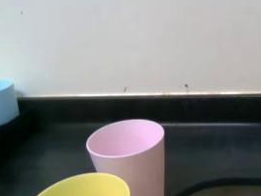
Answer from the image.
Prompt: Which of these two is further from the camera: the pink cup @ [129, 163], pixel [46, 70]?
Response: Pixel [46, 70]

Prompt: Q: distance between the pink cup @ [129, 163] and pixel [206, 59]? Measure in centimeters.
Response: About 23cm

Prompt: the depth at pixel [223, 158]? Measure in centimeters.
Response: About 37cm

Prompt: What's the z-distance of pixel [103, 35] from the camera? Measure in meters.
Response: About 0.49m

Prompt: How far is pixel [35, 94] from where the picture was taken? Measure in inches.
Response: About 22in

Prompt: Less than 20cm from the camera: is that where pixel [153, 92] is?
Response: No

